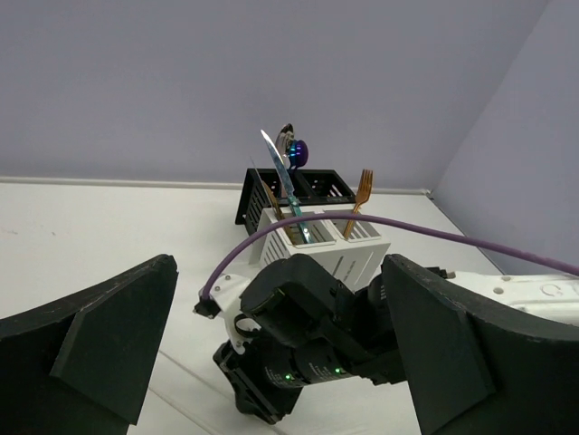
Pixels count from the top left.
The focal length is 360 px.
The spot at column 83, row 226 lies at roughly 59.0 cm from the camera.
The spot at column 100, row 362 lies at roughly 9.6 cm from the camera.
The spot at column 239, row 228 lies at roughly 69.9 cm from the camera.
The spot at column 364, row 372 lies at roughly 27.5 cm from the camera.
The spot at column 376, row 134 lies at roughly 88.0 cm from the camera.
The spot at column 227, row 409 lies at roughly 42.9 cm from the camera.
